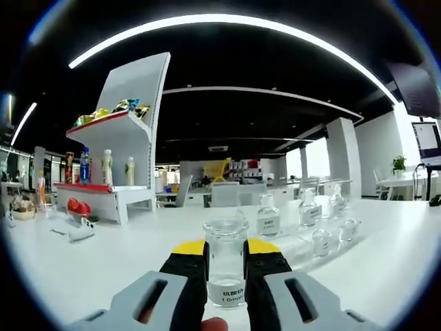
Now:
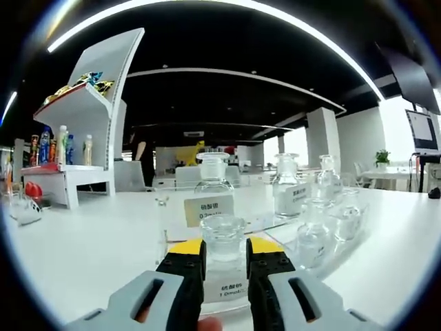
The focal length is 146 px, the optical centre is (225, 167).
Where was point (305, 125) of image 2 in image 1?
[325, 136]
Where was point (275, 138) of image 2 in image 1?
[298, 149]
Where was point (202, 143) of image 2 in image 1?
[228, 160]
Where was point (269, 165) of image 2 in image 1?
[292, 177]
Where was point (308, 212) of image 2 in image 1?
[319, 223]
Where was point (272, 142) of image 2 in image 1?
[294, 154]
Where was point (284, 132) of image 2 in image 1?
[306, 143]
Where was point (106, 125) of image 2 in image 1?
[147, 148]
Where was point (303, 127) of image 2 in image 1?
[323, 138]
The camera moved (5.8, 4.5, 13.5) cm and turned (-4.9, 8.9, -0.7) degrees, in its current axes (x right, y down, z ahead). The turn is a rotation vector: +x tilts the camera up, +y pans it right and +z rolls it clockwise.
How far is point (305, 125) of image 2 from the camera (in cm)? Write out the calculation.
Same point in image 1: (325, 136)
Lens distortion: too large to triangulate
Estimated depth ≈ 452.5 cm
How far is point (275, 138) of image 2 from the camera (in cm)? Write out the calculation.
Same point in image 1: (298, 149)
Lens distortion: too large to triangulate
Estimated depth ≈ 542.8 cm
